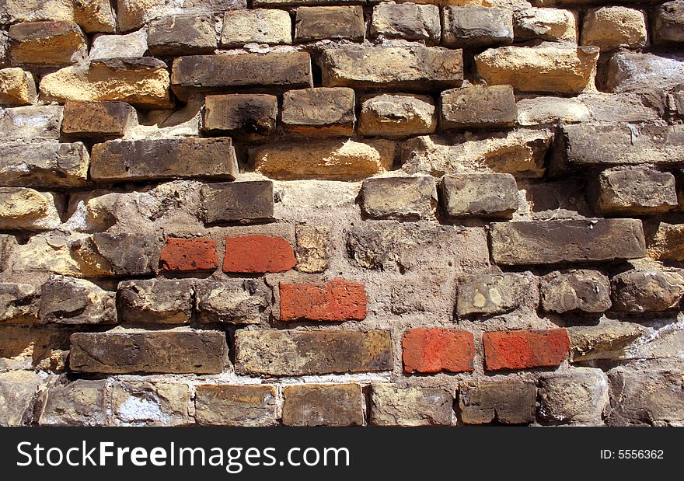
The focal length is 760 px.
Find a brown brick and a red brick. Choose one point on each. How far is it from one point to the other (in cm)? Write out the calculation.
Brown brick: pixel (148, 352), depth ~ 112.7 cm
Red brick: pixel (525, 349), depth ~ 113.1 cm
Difference across the image ~ 55.5 cm
Depth difference = 113.1 - 112.7 = 0.4 cm
Total distance = sqrt(difference across the image**2 + depth difference**2) = sqrt(55.5**2 + 0.4**2) = 55.5 cm
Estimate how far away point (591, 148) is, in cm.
115.9
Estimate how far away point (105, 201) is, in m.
1.18
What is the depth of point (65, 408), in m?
1.12
